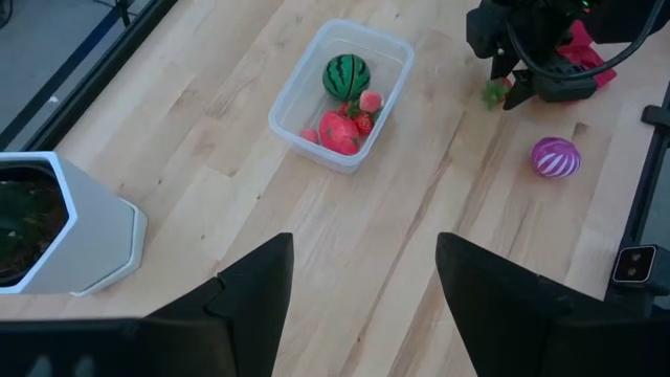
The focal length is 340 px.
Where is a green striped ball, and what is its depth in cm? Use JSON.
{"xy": [348, 71], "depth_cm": 42.0}
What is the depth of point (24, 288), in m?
0.281
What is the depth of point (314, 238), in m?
0.419
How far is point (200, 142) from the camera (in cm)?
46.5
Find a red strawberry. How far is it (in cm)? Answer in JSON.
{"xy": [363, 119], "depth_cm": 43.0}
